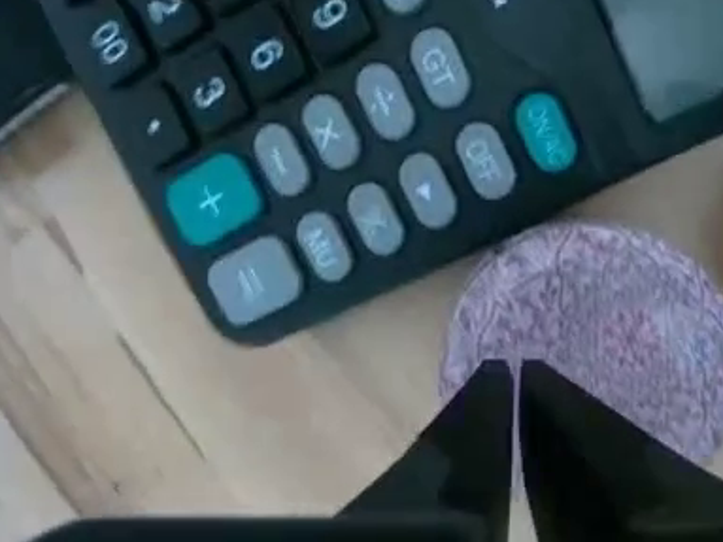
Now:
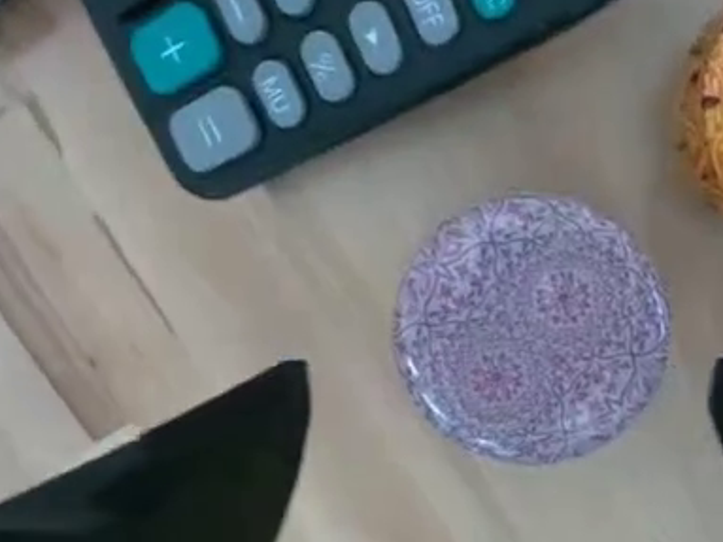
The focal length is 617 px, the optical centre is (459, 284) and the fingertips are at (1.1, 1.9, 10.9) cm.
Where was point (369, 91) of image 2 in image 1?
[418, 244]
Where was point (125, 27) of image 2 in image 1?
[161, 177]
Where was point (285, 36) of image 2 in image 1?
[331, 189]
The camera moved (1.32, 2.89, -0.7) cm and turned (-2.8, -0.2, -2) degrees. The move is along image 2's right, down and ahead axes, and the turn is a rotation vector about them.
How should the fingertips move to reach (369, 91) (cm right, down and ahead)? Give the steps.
In image 1: (418, 244)
Lens distortion: small
Without the rotation = (418, 244) rotated by (2.8, 0.2, 2) degrees = (422, 212)
Disparity in y = 212 - 91 = 121 px
Pixels from centre = 212 - 284 = -72 px
Depth = (focal length * move down - pixels from centre * move ahead) / disparity = (617 * 2.89 - (-72) * (-0.7)) / 121 = (1783.13 - 50.4) / 121 = 1732.73 / 121 = 14.3 cm
Right of the camera = (x - centre x) * depth / focal length = (369 - 459) * 14.3 / 617 = -2.1 cm
Down from the camera = (y - centre y) * depth / focal length = (91 - 284) * 14.3 / 617 = -4.5 cm
From the fingertips = (right, down, depth) - fingertips = (-2.1, -4.5, 14.3) - (1.1, 1.9, 10.9) = (-3.2, -6.4, 3.4) cm
Between the fingers? no
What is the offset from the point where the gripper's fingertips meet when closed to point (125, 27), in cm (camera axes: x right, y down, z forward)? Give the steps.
In image 1: (161, 177)
Lens distortion: small
Without the rotation = (161, 177) rotated by (2.8, 0.2, 2) degrees = (165, 135)
Disparity in y = 135 - 27 = 108 px
Pixels from centre = 135 - 284 = -149 px
Depth = (focal length * move down - pixels from centre * move ahead) / disparity = (617 * 2.89 - (-149) * (-0.7)) / 108 = (1783.13 - 104.3) / 108 = 1678.83 / 108 = 15.5 cm
Right of the camera ≈ -8.5 cm
Down from the camera ≈ -6.6 cm
From the fingertips = (right, down, depth) - fingertips = (-8.5, -6.6, 15.5) - (1.1, 1.9, 10.9) = (-9.6, -8.5, 4.6) cm
Between the fingers? no
